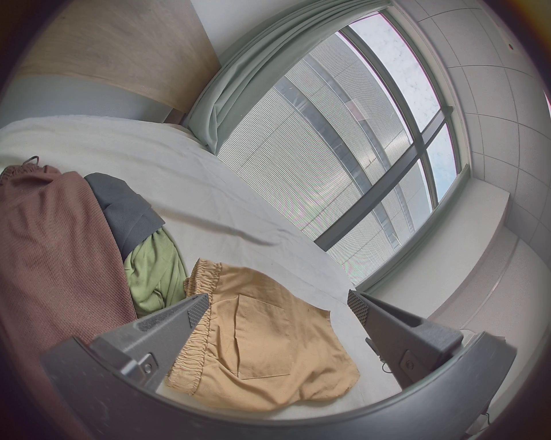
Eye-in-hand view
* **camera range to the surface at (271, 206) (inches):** 42
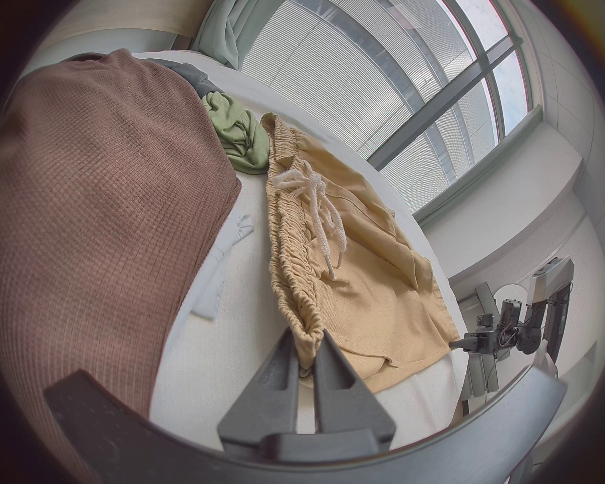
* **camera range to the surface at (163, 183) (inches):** 3
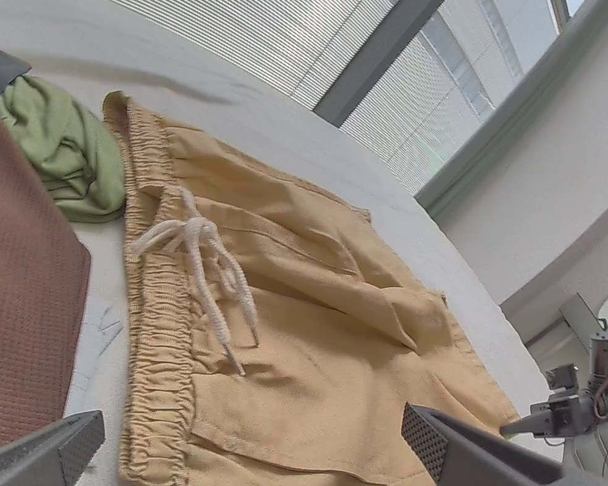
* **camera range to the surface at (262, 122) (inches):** 25
